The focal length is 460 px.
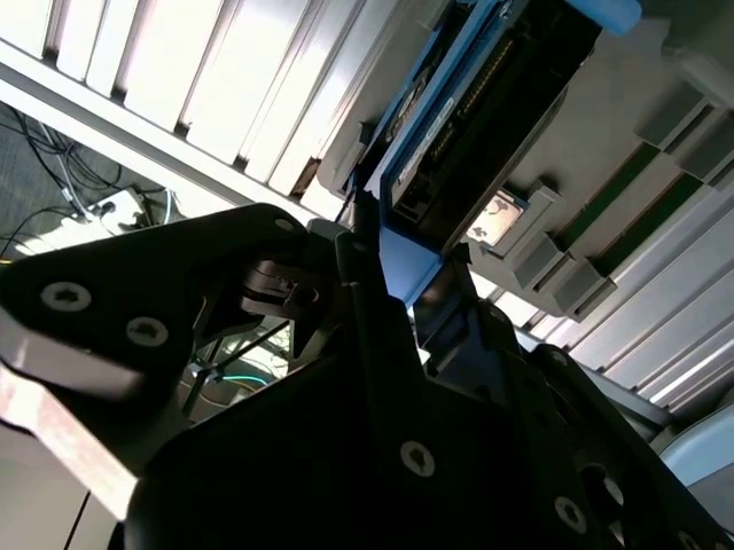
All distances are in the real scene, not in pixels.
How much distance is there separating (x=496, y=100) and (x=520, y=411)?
0.086 meters

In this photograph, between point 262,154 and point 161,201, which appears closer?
point 262,154

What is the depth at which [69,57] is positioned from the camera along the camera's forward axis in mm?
256

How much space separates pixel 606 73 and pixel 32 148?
1.327m

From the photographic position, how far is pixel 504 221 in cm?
27.9

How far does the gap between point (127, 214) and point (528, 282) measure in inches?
46.41

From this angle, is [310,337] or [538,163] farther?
[538,163]

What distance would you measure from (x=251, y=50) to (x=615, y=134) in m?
0.213

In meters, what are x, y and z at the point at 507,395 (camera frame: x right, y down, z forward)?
(0.028, 0.024, 0.088)

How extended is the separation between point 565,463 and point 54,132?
4.446ft

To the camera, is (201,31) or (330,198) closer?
(201,31)

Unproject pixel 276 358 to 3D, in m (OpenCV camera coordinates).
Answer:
(-0.279, 0.269, 1.432)

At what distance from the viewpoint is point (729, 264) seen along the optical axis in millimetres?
312

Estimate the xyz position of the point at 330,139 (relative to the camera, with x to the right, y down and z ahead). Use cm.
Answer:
(-2.1, -8.1, 27.6)

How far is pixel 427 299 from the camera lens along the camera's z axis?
0.142m

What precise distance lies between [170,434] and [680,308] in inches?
14.70

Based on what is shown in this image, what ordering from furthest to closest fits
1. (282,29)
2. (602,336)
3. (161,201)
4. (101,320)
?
(161,201), (602,336), (282,29), (101,320)

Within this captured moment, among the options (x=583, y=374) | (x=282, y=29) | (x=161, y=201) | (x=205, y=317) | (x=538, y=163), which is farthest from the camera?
(x=161, y=201)

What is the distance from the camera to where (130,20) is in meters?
0.245

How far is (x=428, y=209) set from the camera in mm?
135

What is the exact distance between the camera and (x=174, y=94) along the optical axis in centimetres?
26.5

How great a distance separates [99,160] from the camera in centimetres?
114.3

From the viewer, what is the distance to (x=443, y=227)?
135 mm
